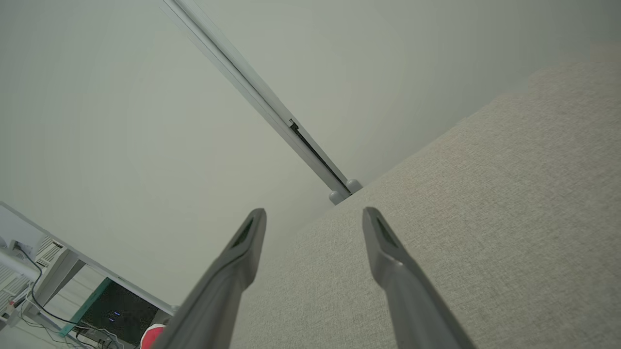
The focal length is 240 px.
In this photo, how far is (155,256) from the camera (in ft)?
2.98

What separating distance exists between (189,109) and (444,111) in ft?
2.29

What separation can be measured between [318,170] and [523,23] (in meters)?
0.62

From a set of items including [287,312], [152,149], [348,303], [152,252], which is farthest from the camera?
[152,252]

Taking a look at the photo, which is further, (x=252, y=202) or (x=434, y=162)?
(x=252, y=202)

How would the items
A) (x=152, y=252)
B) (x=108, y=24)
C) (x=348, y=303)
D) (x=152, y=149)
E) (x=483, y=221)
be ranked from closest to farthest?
1. (x=483, y=221)
2. (x=348, y=303)
3. (x=108, y=24)
4. (x=152, y=149)
5. (x=152, y=252)

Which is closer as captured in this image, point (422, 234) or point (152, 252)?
point (422, 234)

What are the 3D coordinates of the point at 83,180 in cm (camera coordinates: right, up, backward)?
(-74.8, -2.2, -76.9)

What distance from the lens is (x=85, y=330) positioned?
1.34 metres

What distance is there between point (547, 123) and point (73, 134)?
107.6cm

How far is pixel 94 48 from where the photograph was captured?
1.937 feet

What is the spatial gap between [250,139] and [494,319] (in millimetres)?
650

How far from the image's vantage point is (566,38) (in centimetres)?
53.4

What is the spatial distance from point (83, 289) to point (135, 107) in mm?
2384

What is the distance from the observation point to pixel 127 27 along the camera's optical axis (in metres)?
0.57

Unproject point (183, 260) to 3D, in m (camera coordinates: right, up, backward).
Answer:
(-0.485, -0.336, -0.916)

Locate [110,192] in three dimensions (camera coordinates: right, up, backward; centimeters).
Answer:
(-66.6, -6.3, -78.7)

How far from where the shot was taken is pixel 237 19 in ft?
1.84

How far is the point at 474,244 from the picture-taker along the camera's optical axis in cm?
20.0

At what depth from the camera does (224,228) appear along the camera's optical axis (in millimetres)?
841

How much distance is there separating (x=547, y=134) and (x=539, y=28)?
0.52m

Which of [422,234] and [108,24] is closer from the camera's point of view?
[422,234]

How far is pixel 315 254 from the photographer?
0.35 metres
